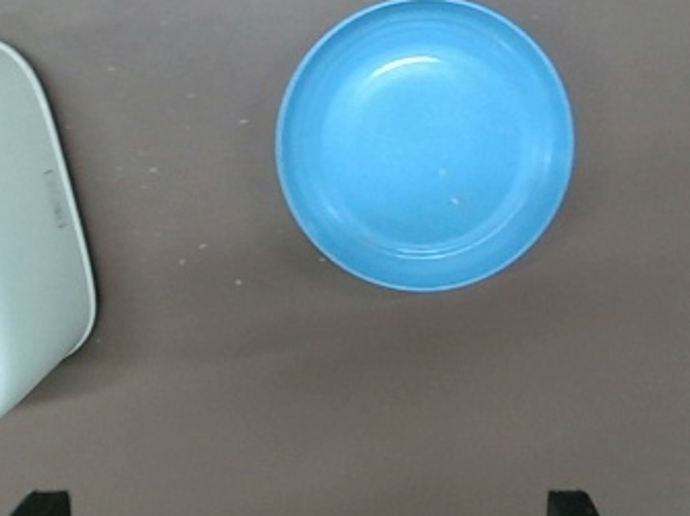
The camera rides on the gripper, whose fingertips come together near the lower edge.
Q1. How much should the hand move in the plane normal to the approach direction to point right at the blue plate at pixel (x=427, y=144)?
A1. Right 5.4cm and up 6.9cm.

Q2. Along the direction of approach, how far does the blue plate lie ahead of the tips?
A2. Roughly 40.0cm.

